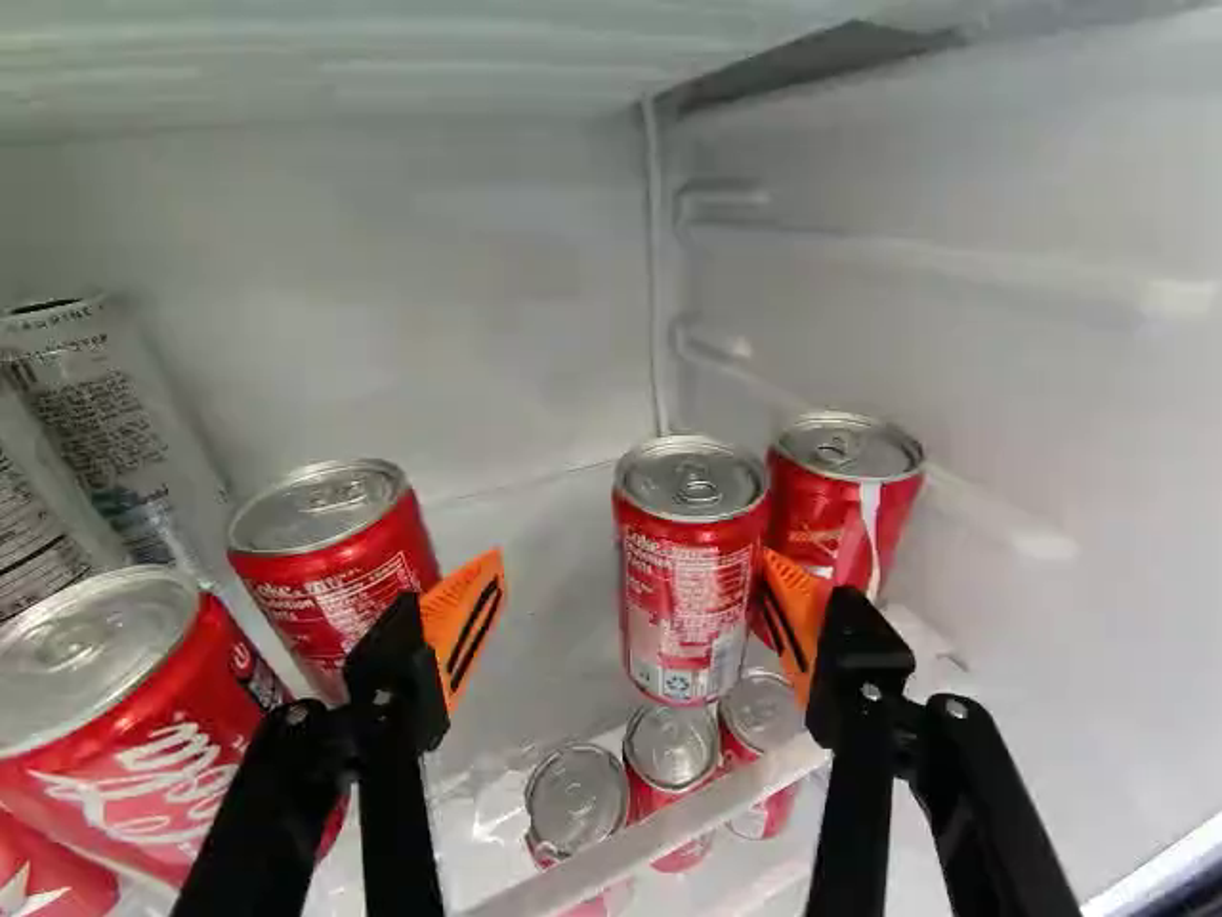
**what is distance of the silver can at pixel 146,438 to the camera
Answer in inches. Digits only.**
8.5

**what is distance of the fridge at pixel 485,247 to the camera
Answer in inches. Digits only.**
11.5

**what is distance of the red can at pixel 690,501 to the camera
Answer in inches. Digits only.**
5.9

**Does the width of the red can at pixel 690,501 exceed 4.6in?**
nope

**How far off is the red can at pixel 690,501 from the fridge at pixel 485,247? Answer in inches. Digits only.**
9.4

**how long the red can at pixel 690,501 is? Answer in inches. Digits only.**
4.3

